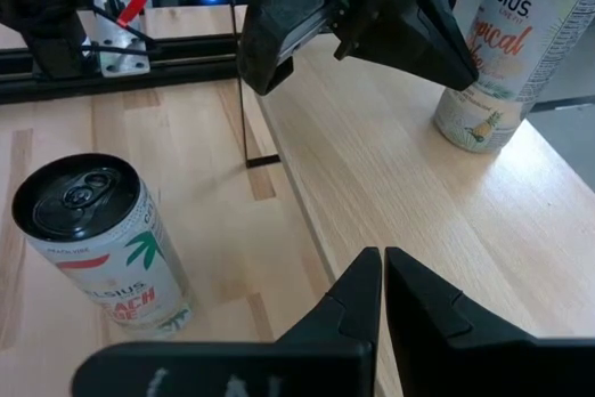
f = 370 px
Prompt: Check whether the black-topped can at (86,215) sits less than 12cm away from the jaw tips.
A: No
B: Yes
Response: A

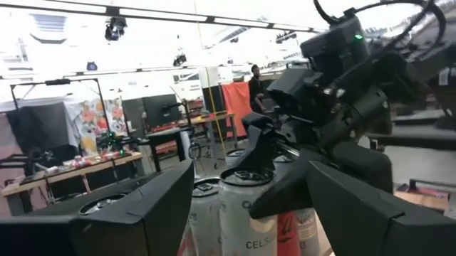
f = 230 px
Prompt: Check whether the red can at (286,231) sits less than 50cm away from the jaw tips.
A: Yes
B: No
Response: A

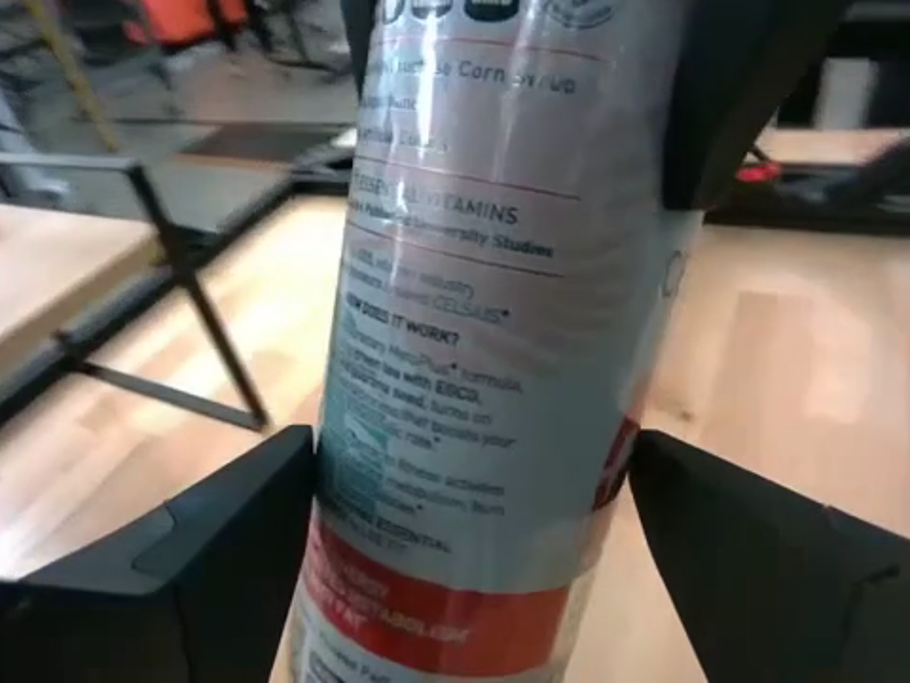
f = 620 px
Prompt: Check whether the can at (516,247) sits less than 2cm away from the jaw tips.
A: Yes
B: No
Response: B

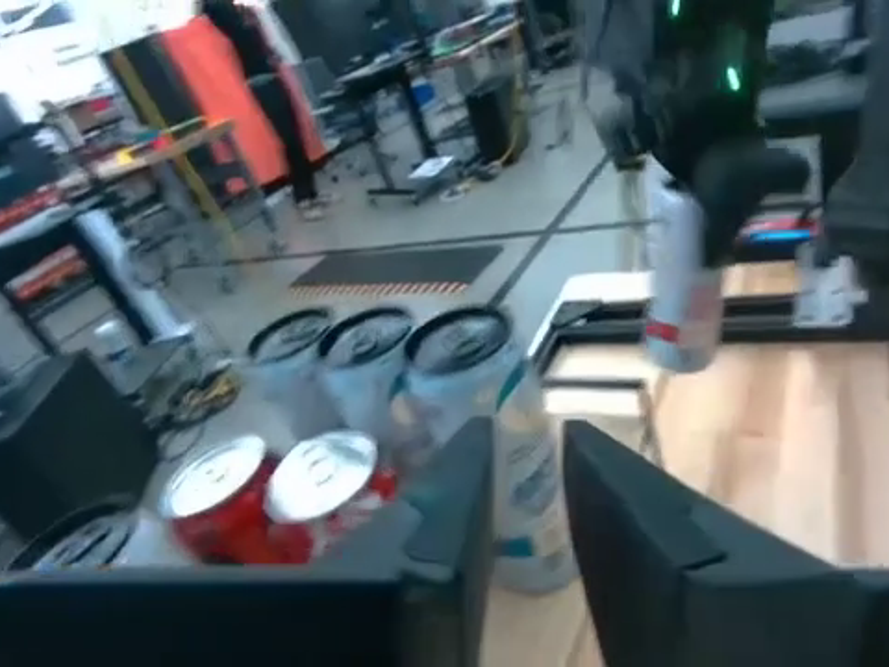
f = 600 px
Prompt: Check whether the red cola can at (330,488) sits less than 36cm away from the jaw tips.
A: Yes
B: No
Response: A

